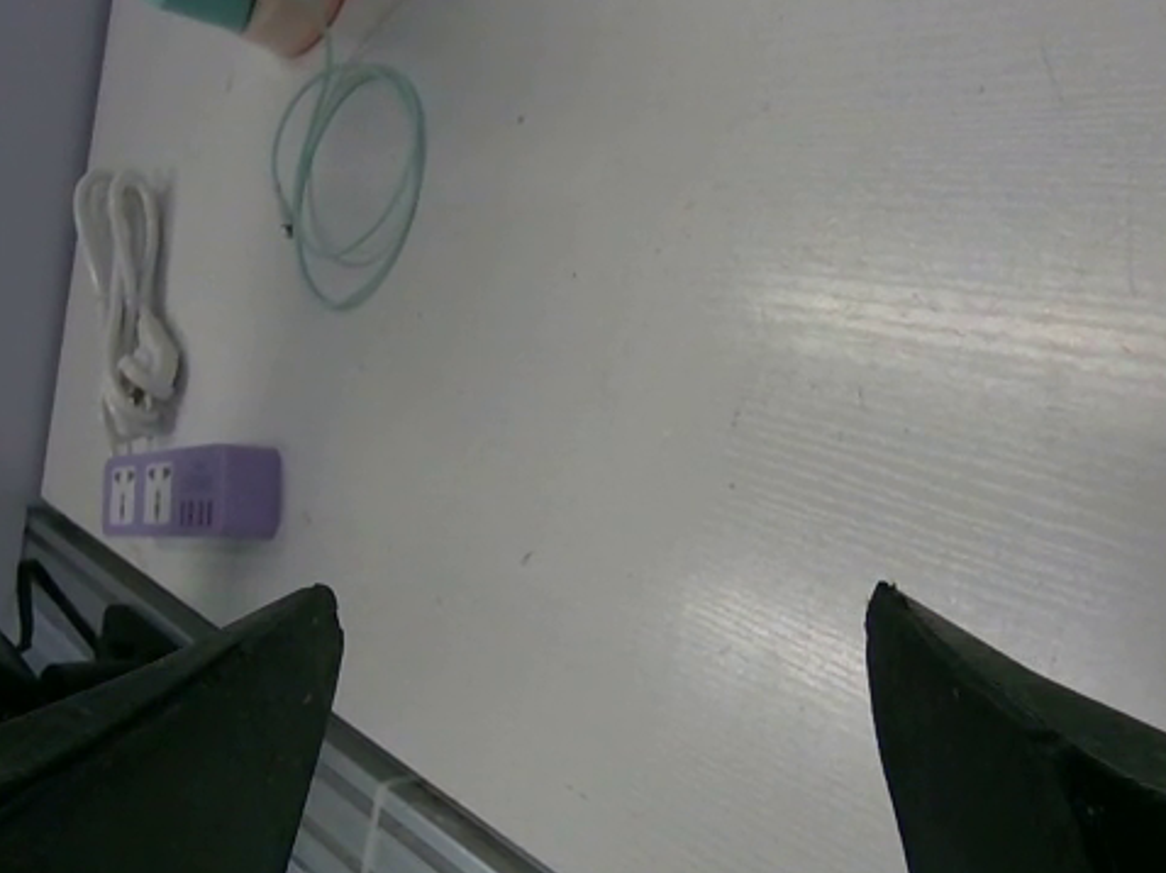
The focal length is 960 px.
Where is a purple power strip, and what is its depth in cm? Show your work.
Location: (203, 493)
Endpoints: (192, 447), (192, 537)
Size in pixels = 537 - 447 = 90 px
Actual size ~ 4.8 cm
Distance from the camera = focal length * actual size / size in pixels = 960 * 4.8 / 90 = 51.2 cm
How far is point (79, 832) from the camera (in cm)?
8.0
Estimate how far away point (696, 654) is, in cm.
32.0
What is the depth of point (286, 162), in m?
0.522
